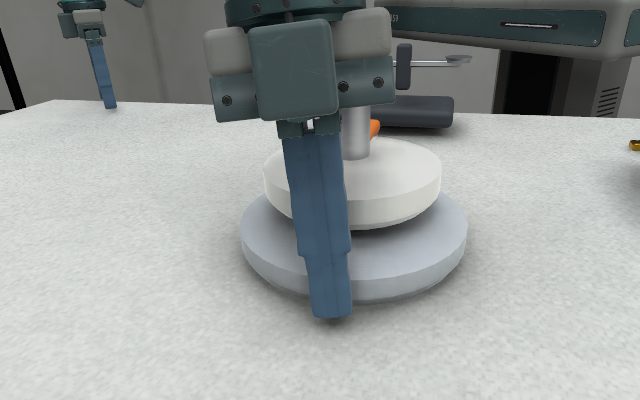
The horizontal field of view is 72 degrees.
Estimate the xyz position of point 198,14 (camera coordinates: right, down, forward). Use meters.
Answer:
(-0.937, -1.431, 3.395)

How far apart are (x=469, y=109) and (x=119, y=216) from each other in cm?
308.8

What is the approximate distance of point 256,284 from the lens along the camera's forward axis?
283 millimetres

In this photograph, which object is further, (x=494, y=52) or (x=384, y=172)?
(x=494, y=52)

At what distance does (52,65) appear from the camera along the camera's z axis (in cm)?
272.0

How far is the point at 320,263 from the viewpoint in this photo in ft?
0.745

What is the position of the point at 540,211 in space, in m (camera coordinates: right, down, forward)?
(0.178, 0.009, 0.356)

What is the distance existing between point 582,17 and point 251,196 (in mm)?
579

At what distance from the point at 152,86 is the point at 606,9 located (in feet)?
11.719

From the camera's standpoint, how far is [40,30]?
103.22 inches

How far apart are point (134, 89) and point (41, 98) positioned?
843mm

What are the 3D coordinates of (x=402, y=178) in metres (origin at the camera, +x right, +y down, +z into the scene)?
(0.049, -0.013, 0.263)

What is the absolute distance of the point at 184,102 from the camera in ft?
12.348

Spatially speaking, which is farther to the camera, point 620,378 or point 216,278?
point 216,278

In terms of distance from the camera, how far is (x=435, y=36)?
921 mm

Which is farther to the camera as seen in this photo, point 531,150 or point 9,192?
point 531,150

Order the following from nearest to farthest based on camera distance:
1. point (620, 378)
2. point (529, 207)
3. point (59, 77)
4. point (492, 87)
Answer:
1. point (620, 378)
2. point (529, 207)
3. point (59, 77)
4. point (492, 87)

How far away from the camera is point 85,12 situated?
0.666 m

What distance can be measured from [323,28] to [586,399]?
7.70 inches

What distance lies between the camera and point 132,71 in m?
3.398

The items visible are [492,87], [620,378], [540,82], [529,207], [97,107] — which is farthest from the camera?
[492,87]

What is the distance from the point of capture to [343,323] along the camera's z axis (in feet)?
0.810

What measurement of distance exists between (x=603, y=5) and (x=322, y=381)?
26.73 inches
